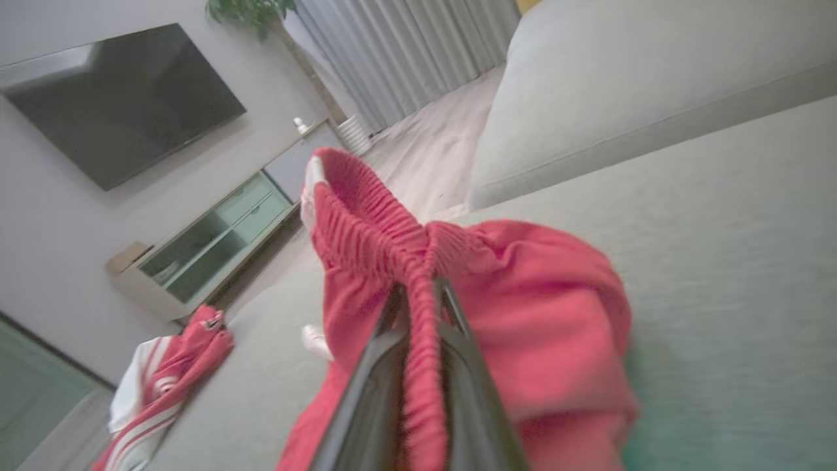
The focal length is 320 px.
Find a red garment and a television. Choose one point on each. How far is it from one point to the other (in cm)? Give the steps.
Red garment: at (536, 283), depth ≈ 12.2 cm
Television: at (126, 95), depth ≈ 186.7 cm
Gap in the image plane ≈ 208.2 cm
Depth gap = 186.7 - 12.2 = 174.5 cm
Distance = sqrt(gap in the image plane^2 + depth gap^2) = sqrt(208.2^2 + 174.5^2) = 271.7 cm
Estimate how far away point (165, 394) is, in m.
0.362
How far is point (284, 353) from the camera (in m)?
0.331
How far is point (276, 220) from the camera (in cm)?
223.8
